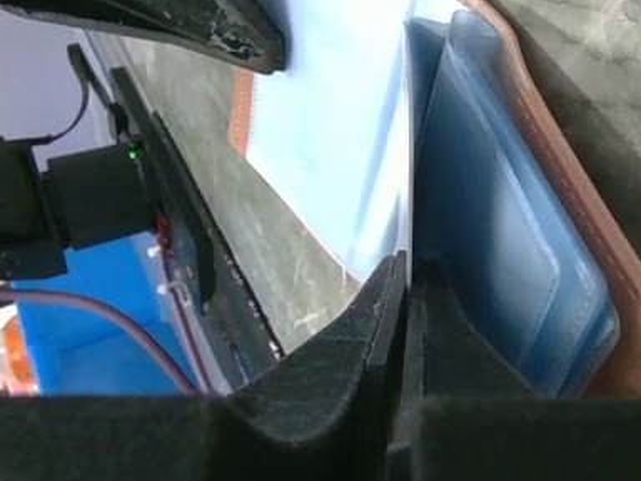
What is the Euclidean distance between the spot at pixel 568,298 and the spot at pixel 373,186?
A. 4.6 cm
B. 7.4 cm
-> B
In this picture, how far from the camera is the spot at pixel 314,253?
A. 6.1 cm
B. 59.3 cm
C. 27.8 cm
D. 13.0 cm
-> C
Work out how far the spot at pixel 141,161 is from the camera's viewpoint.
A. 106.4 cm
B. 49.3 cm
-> B
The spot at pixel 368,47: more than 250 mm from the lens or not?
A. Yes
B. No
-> B
